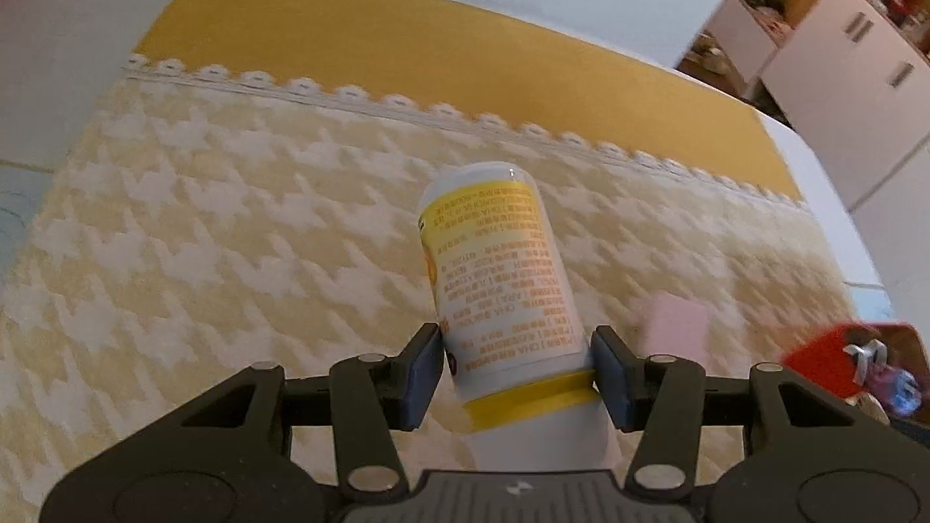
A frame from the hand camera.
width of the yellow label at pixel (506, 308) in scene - 3.8 cm
